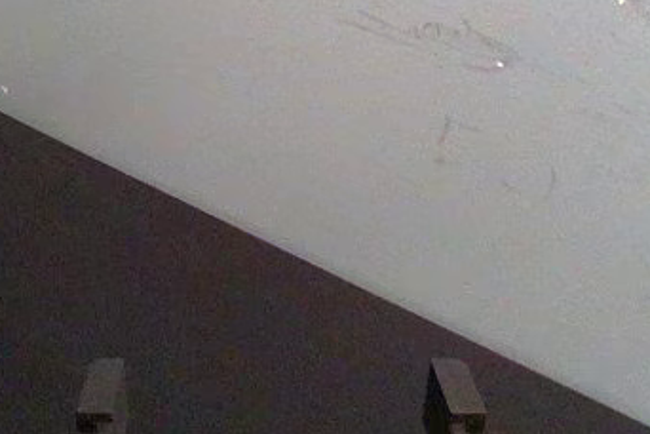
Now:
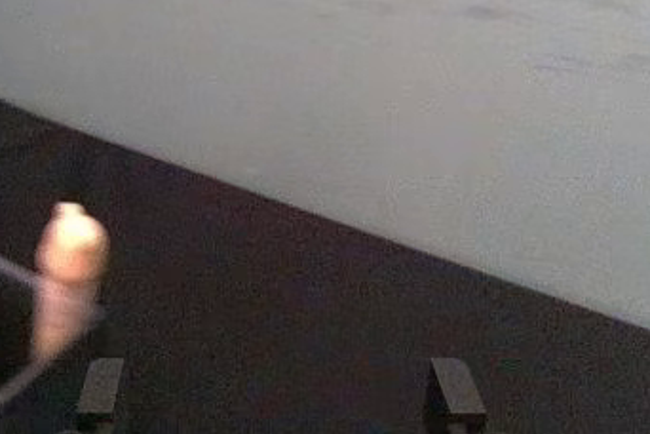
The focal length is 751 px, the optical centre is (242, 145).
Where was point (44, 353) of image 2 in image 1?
out of view
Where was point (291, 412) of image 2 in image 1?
[18, 359]
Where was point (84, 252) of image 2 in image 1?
out of view
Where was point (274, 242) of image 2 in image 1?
[20, 169]
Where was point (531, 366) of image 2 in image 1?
[284, 329]
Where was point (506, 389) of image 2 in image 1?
[259, 350]
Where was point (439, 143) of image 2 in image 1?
[223, 86]
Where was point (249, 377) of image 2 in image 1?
out of view
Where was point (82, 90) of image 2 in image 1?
out of view
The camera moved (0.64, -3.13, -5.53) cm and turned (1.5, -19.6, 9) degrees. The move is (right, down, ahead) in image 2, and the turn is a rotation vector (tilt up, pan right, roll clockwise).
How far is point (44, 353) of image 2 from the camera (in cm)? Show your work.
Same point in image 1: out of view, so can't triangulate
Estimated depth ≈ 23.5 cm
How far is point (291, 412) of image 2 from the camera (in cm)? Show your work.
Same point in image 1: (18, 359)
Lens distortion: small
Corrected for the turn = (18, 359) rotated by (-1.5, 19.6, -9) degrees = (316, 385)
Disparity in y = 385 - 412 = -27 px
Pixels from centre = 385 - 145 = 240 px
Depth = (focal length × move down - pixels from centre × move ahead) / disparity = (751 × (-3.13) - 240 × (-5.53)) / (-27) = (-2350.63 - (-1327.2)) / (-27) = -1023.43 / (-27) = 37.9 cm
